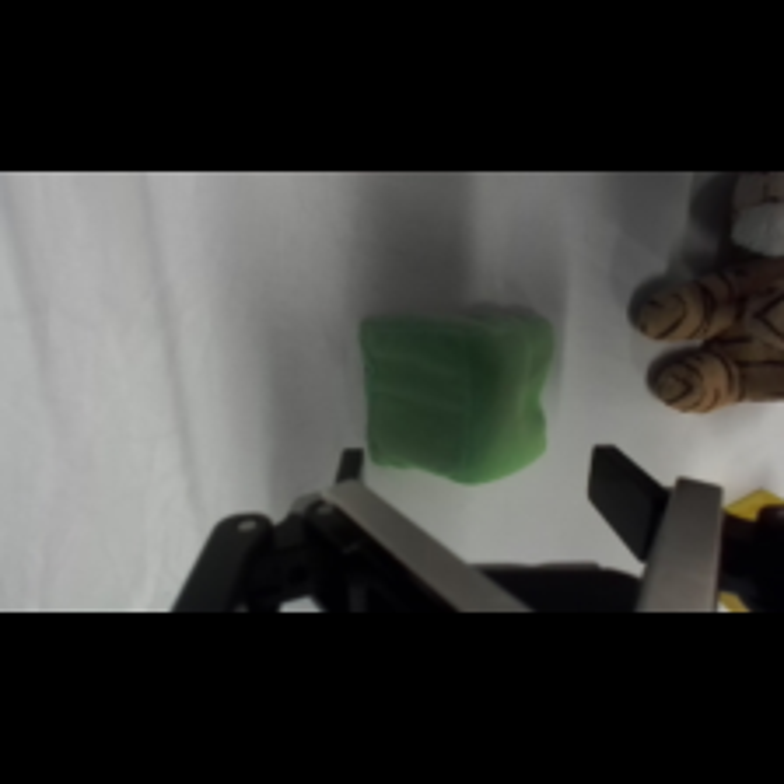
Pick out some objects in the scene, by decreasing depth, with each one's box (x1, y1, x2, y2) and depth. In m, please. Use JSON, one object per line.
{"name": "brown striped plush toy", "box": [637, 175, 784, 413], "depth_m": 0.201}
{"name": "green block", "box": [360, 315, 553, 483], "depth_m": 0.188}

